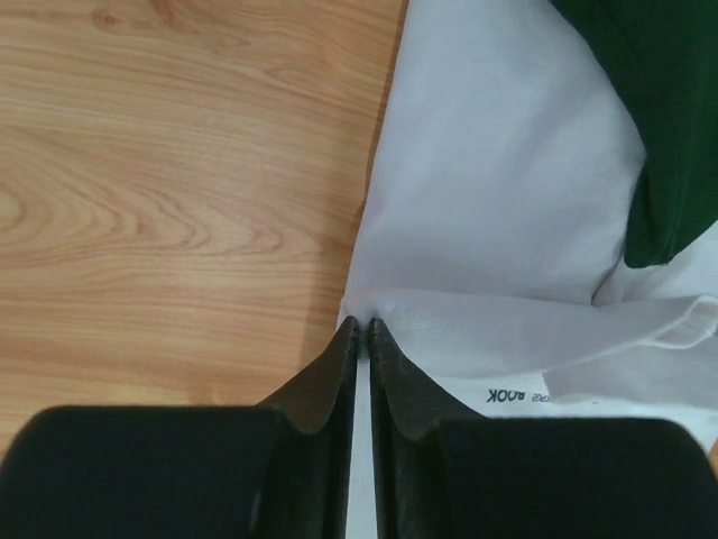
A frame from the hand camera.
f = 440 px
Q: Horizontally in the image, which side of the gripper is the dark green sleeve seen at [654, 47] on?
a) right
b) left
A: a)
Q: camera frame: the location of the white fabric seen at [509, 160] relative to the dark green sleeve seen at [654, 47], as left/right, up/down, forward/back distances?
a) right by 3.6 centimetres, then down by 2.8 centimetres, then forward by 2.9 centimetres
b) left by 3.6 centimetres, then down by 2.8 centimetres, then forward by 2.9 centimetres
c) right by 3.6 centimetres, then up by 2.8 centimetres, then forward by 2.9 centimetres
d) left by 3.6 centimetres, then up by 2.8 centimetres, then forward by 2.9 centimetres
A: b)
